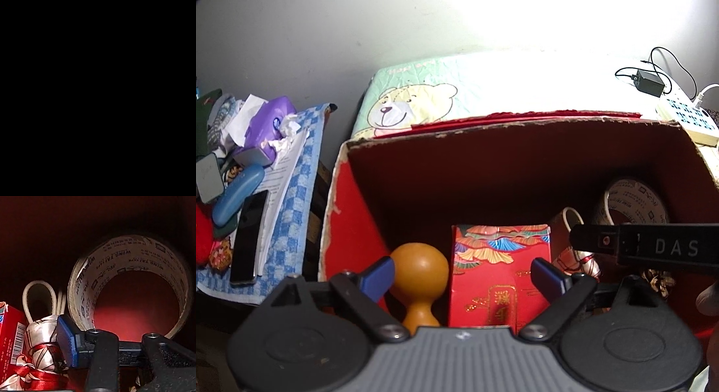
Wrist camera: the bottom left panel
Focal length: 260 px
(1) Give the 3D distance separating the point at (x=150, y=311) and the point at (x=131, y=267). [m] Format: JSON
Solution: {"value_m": 0.040}
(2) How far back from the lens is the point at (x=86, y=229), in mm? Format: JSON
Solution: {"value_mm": 181}
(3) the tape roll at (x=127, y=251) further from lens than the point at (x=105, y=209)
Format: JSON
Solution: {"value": true}
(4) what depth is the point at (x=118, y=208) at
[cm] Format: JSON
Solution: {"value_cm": 16.4}
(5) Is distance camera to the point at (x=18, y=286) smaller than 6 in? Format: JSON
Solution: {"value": false}
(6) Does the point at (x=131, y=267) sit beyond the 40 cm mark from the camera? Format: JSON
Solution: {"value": false}
